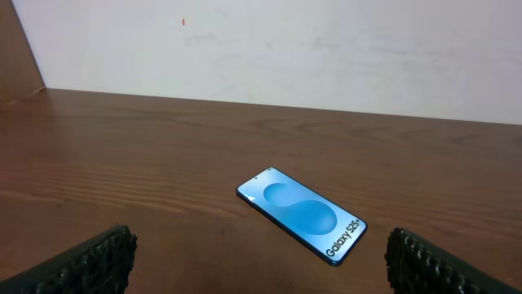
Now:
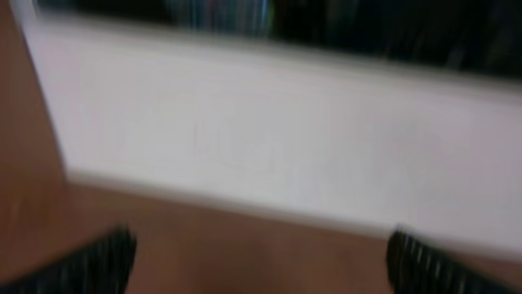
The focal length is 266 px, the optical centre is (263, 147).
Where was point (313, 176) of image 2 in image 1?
[315, 55]
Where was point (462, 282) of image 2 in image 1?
on the gripper
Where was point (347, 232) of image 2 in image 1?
[357, 117]
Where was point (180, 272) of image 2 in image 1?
[177, 149]
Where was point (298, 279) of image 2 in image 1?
[310, 149]
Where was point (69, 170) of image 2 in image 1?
[47, 87]
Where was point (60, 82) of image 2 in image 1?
out of view
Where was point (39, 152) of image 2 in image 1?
[4, 52]
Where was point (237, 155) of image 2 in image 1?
[230, 36]
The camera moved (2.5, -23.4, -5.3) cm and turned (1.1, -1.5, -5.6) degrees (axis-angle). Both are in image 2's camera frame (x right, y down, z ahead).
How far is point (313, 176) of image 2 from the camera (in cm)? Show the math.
Match in image 1: (315, 55)
Lens distortion: small
Corrected for the turn = (315, 55) rotated by (-1.1, 1.5, 5.6) degrees = (330, 66)
Parallax in y = 66 − 176 = -110 px
Pixels from centre = 66 − 147 = -81 px
Depth = (focal length × move down − pixels from centre × move ahead) / parallax = (266 × (-23.4) − (-81) × (-5.3)) / (-110) = (-6224.4 − 429.3) / (-110) = -6653.7 / (-110) = 60.5 cm
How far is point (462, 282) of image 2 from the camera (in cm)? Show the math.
Match in image 1: it moves with the camera, so can't triangulate
Depth by eye ≈ 6.0 cm
